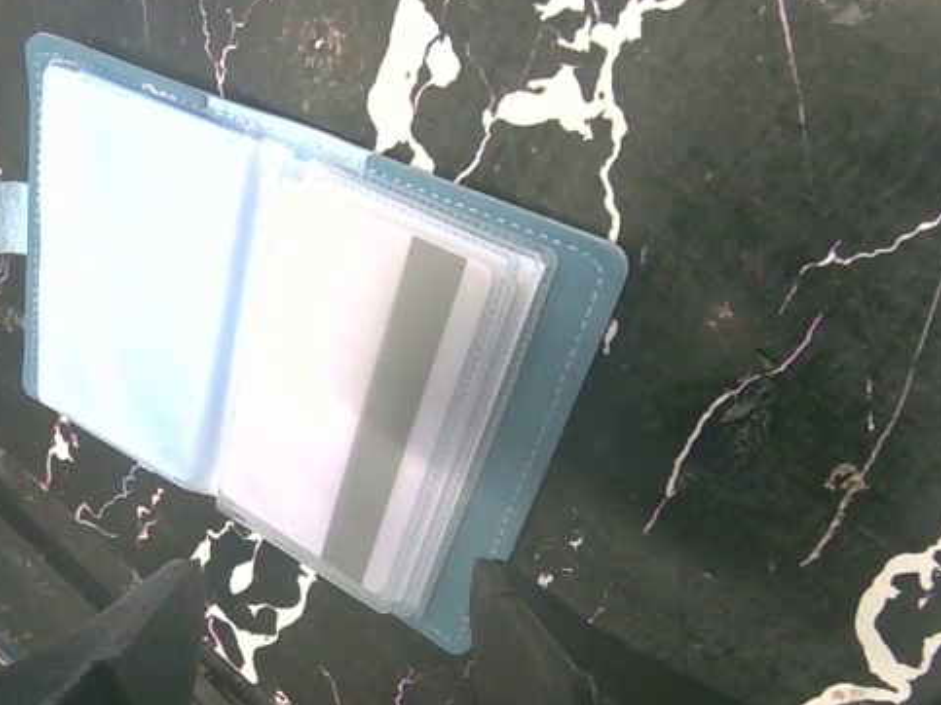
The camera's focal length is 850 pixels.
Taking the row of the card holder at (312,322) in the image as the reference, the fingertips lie below it.
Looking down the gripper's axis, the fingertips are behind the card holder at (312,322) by 6.5 centimetres.
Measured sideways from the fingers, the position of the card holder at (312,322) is 0.5 centimetres to the left.
